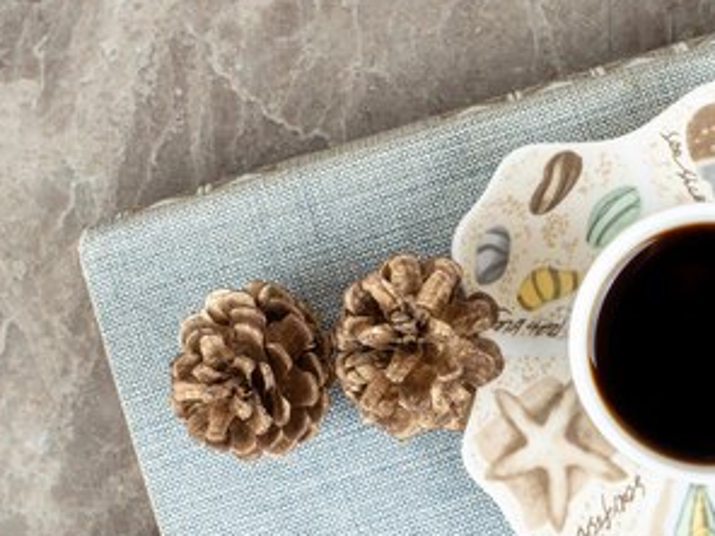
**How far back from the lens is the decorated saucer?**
0.494 metres

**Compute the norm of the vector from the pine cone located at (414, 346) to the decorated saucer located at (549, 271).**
0.041 metres

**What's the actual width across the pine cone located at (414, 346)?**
0.040 metres

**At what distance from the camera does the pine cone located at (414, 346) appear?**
0.481 metres

